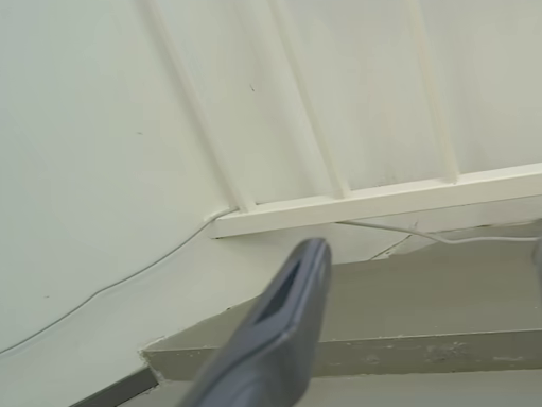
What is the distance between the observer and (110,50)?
88.9 centimetres

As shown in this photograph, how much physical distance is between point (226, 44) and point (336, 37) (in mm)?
192

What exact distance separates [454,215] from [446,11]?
1.261ft

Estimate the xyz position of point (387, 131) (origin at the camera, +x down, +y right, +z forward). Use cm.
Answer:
(-14.0, 22.3, 99.1)

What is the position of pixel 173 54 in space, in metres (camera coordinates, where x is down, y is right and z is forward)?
(-0.233, -0.147, 0.887)

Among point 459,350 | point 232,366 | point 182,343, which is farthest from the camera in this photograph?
point 182,343

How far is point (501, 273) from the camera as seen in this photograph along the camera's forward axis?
793mm

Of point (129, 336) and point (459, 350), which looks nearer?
point (459, 350)

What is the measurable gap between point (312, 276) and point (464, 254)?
869 mm

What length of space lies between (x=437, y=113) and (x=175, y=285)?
566 mm

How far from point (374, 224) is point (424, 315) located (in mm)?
275

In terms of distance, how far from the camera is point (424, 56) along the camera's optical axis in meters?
0.70

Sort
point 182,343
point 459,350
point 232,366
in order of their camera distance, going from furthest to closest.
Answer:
point 182,343 → point 459,350 → point 232,366

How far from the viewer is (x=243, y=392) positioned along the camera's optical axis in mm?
75

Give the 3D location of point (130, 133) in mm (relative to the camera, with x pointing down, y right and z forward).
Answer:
(-112, -217, 925)

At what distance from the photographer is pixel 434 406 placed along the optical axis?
2.291ft

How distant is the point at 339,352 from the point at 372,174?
1.251 ft

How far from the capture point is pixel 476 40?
86.2 cm

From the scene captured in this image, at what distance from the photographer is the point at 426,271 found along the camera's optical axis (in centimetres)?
88.9

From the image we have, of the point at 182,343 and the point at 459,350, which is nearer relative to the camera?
the point at 459,350

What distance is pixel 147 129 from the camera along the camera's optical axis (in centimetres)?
93.1

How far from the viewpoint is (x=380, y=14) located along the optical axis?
90.0cm
